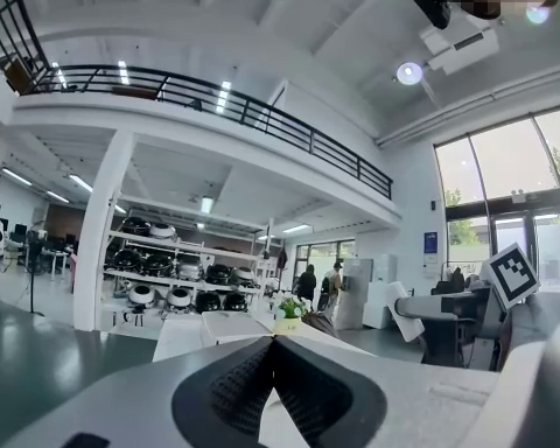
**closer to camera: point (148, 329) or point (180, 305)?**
Point (180, 305) is in front.

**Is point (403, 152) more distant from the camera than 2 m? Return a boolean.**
True

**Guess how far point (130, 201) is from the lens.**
1.68 m from the camera.

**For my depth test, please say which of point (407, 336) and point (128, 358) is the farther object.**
Point (128, 358) is the more distant one.

